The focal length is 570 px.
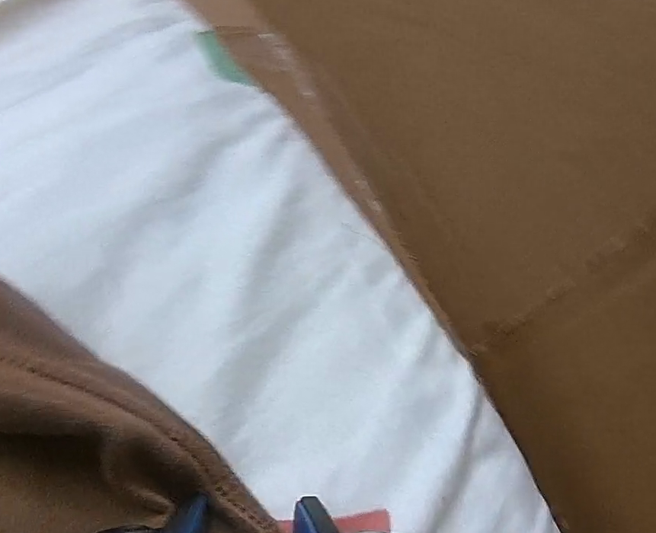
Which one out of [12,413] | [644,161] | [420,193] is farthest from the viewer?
[420,193]

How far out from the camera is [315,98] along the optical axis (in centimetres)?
29.6

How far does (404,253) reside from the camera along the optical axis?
10.33 inches

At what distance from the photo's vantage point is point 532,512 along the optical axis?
192 mm

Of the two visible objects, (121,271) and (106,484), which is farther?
(121,271)

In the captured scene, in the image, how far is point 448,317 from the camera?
253 mm

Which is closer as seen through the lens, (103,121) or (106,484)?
(106,484)

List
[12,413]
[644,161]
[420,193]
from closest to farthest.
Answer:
[12,413] < [644,161] < [420,193]

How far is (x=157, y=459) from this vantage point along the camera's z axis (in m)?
0.120

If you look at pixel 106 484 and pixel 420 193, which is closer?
pixel 106 484

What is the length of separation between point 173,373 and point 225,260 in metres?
0.048

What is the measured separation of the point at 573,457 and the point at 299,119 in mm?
199

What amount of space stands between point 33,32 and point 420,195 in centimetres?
19.0

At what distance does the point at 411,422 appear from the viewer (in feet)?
0.630

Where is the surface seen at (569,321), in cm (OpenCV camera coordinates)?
(9.3, 1.8, 20.3)

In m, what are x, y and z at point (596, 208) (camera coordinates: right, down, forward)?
(0.096, -0.024, 0.186)

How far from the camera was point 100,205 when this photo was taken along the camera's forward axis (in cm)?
18.5

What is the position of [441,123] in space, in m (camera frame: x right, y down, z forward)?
(0.050, -0.064, 0.242)

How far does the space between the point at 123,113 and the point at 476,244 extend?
6.06 inches

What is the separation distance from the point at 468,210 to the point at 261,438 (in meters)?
0.132

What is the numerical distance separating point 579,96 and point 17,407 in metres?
0.202

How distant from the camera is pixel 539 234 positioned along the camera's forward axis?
21.0 cm

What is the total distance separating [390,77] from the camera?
26.0 cm
